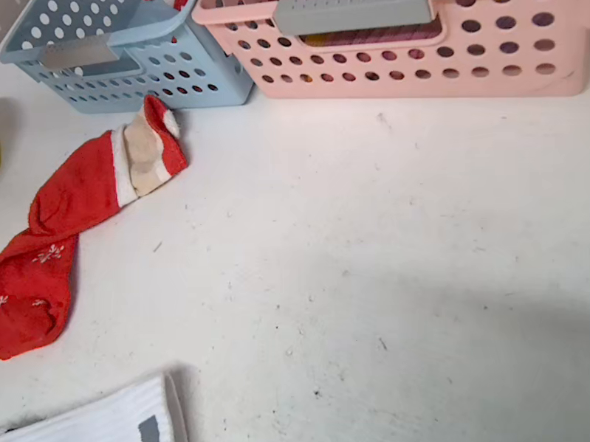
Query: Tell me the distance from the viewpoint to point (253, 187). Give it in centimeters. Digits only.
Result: 32.1
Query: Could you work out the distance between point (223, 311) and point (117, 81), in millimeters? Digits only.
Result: 195
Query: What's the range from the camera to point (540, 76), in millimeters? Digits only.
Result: 251
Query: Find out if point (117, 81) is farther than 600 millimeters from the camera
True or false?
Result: False
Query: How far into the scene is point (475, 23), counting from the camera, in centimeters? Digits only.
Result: 23.6
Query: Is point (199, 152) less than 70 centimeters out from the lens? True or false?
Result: True
